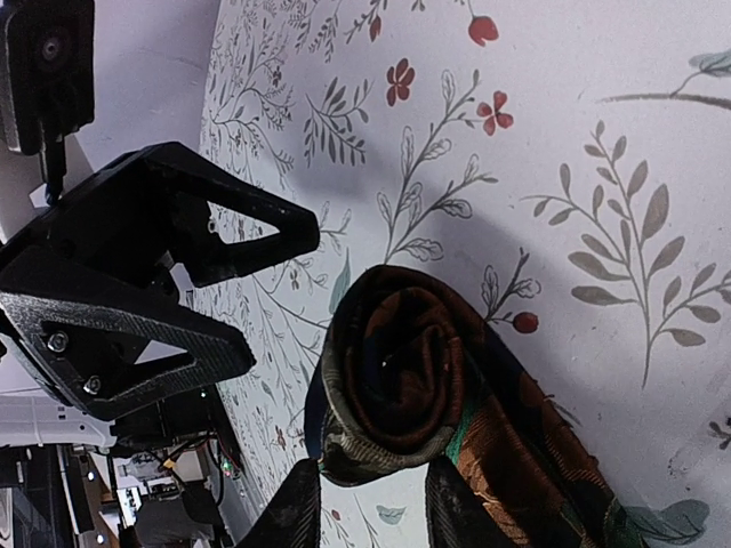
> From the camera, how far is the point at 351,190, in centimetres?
Seen from the camera, the point at 351,190 lies at a depth of 15.8 cm.
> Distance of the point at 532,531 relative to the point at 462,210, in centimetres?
Measured in 3D, the distance from the point at 462,210 to the point at 532,531 is 9.1 cm.
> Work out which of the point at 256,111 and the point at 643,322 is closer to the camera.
For the point at 256,111 versus the point at 643,322, closer to the camera is the point at 643,322.
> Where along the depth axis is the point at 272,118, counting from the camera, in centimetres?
Along the camera's viewing axis, the point at 272,118 is 22.8 cm out.
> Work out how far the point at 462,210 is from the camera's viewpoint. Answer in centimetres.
Looking through the camera, the point at 462,210 is about 10.9 cm away.
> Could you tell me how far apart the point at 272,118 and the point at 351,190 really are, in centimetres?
In the real scene, the point at 272,118 and the point at 351,190 are separated by 10.9 cm, point to point.
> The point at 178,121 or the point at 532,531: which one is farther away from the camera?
Measured from the camera, the farther of the point at 178,121 and the point at 532,531 is the point at 178,121.
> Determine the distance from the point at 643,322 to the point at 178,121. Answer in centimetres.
The distance from the point at 643,322 to the point at 178,121 is 55.9 cm.
